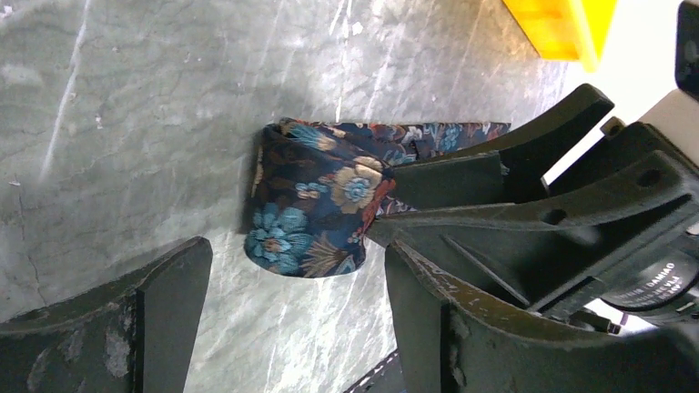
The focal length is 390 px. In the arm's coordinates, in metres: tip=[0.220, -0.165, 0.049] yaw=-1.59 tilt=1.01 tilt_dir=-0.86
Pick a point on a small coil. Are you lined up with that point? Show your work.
Small coil: pixel (313, 211)
Going straight down, the gripper lands at: (269, 235)
Gap right in the picture ≈ 0.013 m
Gap up in the picture ≈ 0.009 m
Picture right, in the arm's axes = (cos(yaw), sin(yaw)) = (cos(-1.59), sin(-1.59)) = (-0.019, -1.000)
Picture up, in the arm's axes = (-sin(yaw), cos(yaw)) = (1.000, -0.019)
Move = gap right × picture right + gap up × picture up = 0.013 × (-0.019, -1.000) + 0.009 × (1.000, -0.019) = (0.009, -0.013) m
New position = tip + move = (0.220, -0.165) + (0.009, -0.013) = (0.229, -0.178) m
Length of the move = √(0.009² + (-0.013)²) = 0.016 m
Lined up (within 0.02 m)? 0.016 < 0.02, so yes
